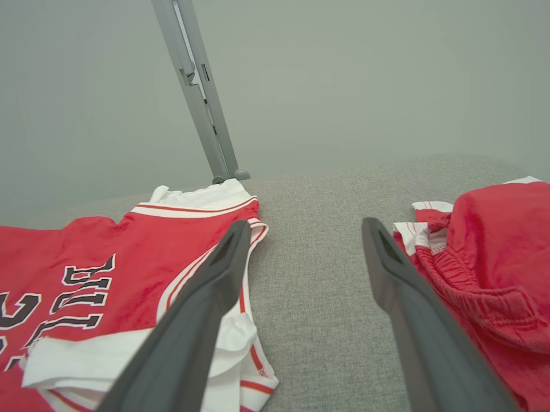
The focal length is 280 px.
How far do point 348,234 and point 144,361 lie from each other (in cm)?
23.4

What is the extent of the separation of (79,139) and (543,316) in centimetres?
89.8

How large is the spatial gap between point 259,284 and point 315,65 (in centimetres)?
54.0

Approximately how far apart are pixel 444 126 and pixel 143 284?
2.365 feet

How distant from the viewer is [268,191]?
1.260ft

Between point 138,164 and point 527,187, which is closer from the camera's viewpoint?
point 527,187

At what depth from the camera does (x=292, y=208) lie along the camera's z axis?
0.330 metres

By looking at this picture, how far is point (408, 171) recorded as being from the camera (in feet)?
1.206

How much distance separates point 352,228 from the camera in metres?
0.278

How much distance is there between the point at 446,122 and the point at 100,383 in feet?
2.551

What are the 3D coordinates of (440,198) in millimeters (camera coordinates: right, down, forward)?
(182, -8, 299)

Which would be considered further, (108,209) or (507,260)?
(108,209)

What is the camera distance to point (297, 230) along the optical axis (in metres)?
0.290

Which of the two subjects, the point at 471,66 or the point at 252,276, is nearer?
the point at 252,276

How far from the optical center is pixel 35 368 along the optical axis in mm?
162

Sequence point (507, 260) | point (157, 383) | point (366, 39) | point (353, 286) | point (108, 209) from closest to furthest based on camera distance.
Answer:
point (157, 383)
point (507, 260)
point (353, 286)
point (108, 209)
point (366, 39)

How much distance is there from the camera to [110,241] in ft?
1.054

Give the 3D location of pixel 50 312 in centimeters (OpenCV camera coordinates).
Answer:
(-19.6, 9.3, 25.3)

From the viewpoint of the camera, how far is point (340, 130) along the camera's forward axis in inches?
27.09

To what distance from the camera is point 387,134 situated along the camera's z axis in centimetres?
68.5

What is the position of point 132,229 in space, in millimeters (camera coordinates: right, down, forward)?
(-158, 27, 324)

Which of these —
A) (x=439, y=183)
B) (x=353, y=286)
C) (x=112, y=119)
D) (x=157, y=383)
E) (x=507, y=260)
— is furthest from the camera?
(x=112, y=119)

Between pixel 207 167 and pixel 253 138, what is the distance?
0.146 metres
